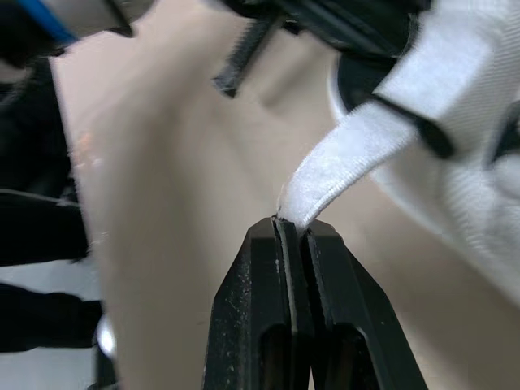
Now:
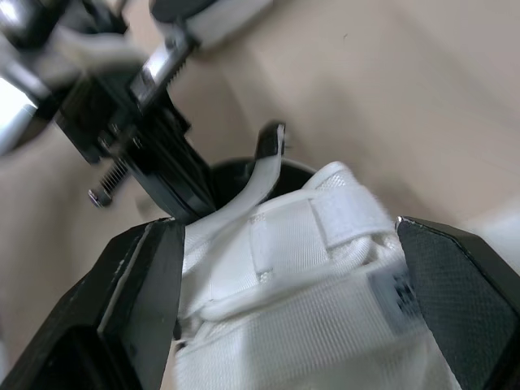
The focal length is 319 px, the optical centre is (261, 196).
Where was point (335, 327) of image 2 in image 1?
out of view
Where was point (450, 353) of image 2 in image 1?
on the gripper
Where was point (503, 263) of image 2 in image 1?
on the gripper
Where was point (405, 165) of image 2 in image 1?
out of view
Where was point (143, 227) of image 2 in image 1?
on the gripper
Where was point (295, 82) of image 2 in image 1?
out of view
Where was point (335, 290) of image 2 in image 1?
out of view
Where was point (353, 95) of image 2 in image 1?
out of view
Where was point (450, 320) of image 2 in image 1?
on the gripper
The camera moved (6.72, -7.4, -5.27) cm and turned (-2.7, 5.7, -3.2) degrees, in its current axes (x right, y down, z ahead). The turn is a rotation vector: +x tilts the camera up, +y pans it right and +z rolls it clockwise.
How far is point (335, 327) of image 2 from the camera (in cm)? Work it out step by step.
Same point in image 1: out of view, so can't triangulate
Depth by eye ≈ 9.2 cm
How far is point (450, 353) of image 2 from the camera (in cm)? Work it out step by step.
Same point in image 1: it moves with the camera, so can't triangulate
Depth by eye ≈ 7.5 cm
